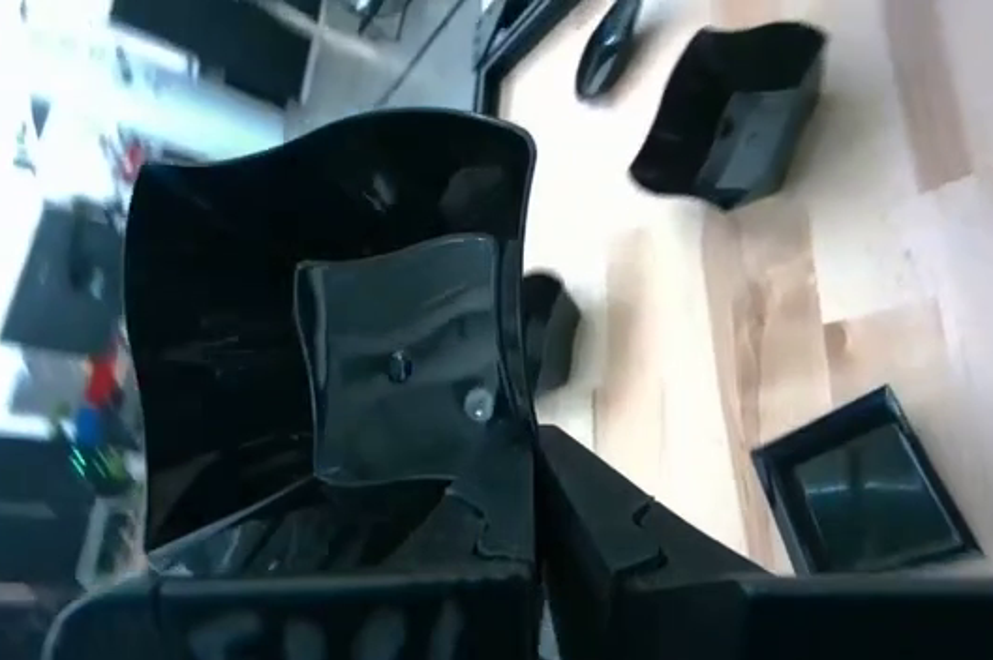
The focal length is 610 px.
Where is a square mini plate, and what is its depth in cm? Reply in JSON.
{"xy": [868, 518], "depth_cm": 22.5}
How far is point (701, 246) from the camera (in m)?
0.331
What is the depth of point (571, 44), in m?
0.488
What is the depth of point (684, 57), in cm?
32.1
